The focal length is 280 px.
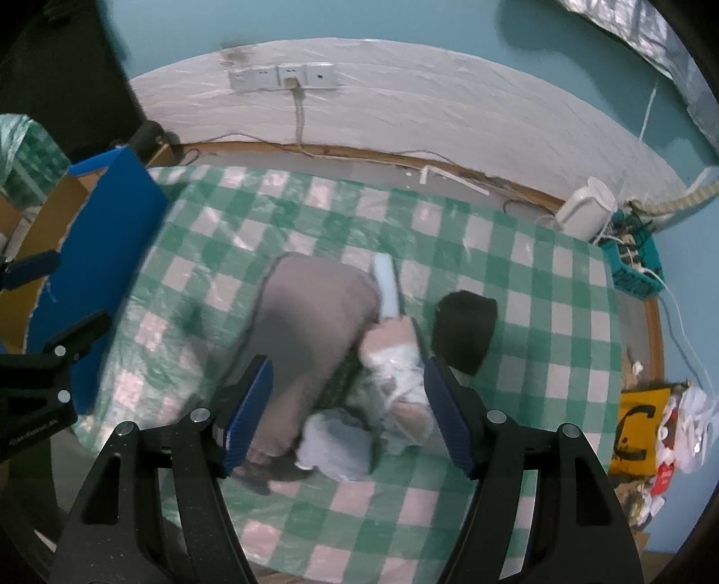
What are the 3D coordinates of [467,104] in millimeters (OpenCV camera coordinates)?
(316, -495, 564)

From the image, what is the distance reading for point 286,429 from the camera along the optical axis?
163 millimetres

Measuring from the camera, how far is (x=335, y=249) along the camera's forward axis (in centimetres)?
27.8

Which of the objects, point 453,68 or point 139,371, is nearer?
point 139,371

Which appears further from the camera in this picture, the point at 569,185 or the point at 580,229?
the point at 569,185

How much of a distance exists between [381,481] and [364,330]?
0.132 metres

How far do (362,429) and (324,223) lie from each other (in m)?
0.203

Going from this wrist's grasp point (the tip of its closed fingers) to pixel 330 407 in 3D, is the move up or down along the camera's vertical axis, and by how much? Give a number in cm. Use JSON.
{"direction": "down", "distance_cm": 5.9}

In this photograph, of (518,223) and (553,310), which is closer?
(553,310)

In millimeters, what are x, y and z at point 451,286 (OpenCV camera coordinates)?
(103, -4, 261)

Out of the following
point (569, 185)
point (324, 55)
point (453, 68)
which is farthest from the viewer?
point (569, 185)

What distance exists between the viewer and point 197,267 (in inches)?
10.47

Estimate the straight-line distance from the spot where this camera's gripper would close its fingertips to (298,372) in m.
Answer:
0.065

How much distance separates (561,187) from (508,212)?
0.234m

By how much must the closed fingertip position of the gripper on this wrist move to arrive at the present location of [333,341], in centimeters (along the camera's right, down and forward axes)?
(-1.2, 0.0, 6.8)

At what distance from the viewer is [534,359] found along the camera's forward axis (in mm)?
228

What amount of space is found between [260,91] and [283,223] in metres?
0.681

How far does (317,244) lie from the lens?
0.280 m

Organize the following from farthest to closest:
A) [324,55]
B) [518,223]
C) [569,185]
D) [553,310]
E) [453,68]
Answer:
[569,185] > [324,55] > [453,68] > [518,223] > [553,310]

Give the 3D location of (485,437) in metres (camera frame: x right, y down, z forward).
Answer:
(0.040, 0.042, 0.065)

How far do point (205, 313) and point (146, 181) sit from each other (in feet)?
0.635

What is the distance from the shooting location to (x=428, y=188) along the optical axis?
30.80 inches

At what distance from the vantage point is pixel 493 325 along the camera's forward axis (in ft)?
0.692

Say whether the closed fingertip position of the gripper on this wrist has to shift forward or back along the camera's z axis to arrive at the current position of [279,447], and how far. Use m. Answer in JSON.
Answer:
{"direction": "forward", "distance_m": 0.032}

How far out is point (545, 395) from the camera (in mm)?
211

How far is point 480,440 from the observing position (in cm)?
6.4

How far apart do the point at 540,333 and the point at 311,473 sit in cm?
25.9
